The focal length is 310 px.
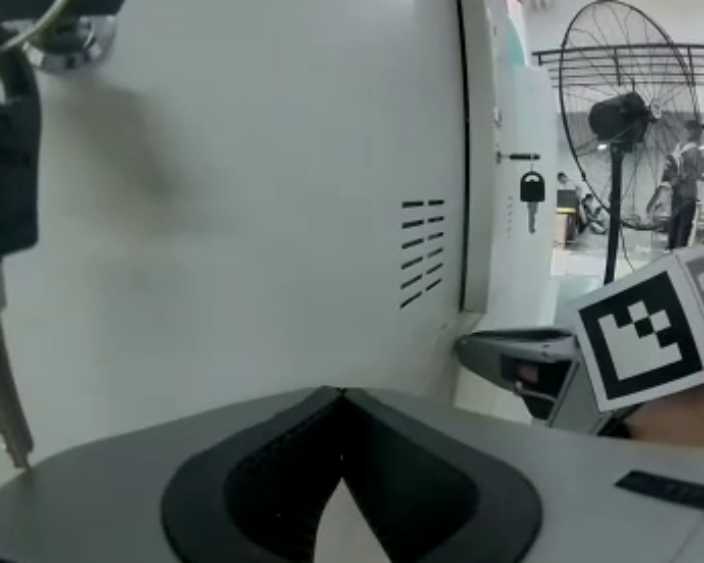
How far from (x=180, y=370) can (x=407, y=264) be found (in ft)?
0.409

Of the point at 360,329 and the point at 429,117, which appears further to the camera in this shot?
the point at 429,117

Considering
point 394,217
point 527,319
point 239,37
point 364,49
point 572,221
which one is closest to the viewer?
point 239,37

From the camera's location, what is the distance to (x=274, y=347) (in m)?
0.100

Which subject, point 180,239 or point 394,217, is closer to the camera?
point 180,239

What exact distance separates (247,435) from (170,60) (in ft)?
0.319

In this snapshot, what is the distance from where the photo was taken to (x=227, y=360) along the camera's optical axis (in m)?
0.085

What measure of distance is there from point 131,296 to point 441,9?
0.832 feet

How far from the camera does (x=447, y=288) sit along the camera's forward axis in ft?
0.767

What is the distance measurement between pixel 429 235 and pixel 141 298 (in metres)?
0.161

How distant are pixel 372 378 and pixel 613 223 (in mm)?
1213

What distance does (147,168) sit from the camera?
5.7 cm

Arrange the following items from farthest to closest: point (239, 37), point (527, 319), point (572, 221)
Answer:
point (572, 221) > point (527, 319) > point (239, 37)

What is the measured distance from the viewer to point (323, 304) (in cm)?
11.6

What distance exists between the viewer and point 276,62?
0.077 meters

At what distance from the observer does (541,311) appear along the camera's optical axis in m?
0.664

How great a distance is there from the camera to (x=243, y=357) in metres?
0.090

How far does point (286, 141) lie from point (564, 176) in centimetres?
560.2

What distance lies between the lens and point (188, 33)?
5.4cm

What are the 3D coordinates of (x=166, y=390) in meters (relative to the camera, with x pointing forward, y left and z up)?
(0.071, 0.047, -0.029)

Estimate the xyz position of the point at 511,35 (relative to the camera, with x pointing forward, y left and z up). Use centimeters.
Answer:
(40.2, -28.9, 42.2)

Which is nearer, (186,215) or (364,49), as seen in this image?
(186,215)

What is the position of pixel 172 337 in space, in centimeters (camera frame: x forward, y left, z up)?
(7.1, 4.4, -1.5)
